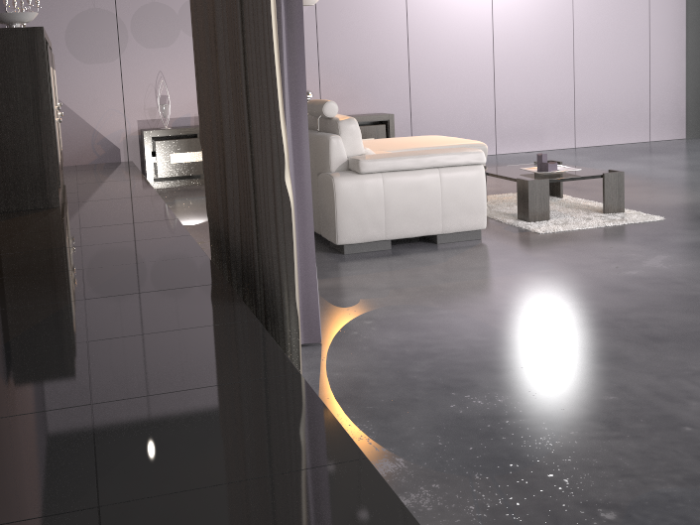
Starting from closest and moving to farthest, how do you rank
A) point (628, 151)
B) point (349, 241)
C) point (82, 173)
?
point (349, 241)
point (82, 173)
point (628, 151)

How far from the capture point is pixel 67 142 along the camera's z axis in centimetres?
836

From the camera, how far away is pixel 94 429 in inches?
75.3

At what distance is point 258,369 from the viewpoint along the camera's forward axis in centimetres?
224

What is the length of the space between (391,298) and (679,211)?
269cm

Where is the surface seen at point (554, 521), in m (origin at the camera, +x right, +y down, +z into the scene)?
(0.46, 0.58, 2.06)

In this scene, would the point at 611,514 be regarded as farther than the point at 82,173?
No

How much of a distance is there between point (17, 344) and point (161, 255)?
1.19 meters

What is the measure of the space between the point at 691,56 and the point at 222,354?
31.1ft

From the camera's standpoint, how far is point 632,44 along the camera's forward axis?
10017mm

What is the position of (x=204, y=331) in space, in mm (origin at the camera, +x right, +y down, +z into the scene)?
(-423, 201, 2577)

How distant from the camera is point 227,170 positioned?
3801 millimetres

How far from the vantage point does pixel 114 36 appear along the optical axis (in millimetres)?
8295

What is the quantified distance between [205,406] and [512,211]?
432cm

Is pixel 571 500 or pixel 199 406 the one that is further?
pixel 571 500

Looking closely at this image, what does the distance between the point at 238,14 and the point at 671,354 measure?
6.49ft

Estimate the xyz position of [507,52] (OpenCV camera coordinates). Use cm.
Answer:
(174, -232, 957)

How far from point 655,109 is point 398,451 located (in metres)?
8.87

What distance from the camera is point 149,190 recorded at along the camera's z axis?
19.2 feet

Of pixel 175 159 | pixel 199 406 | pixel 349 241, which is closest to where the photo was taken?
pixel 199 406

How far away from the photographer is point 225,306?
9.34 feet

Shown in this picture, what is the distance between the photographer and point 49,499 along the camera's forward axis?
161 cm

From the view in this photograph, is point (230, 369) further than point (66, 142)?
No
